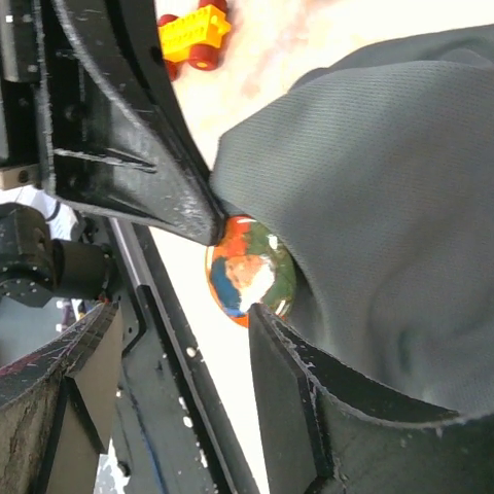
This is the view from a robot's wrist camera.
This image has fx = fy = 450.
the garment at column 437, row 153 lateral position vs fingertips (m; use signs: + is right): 0.084
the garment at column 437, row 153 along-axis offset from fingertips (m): 0.036
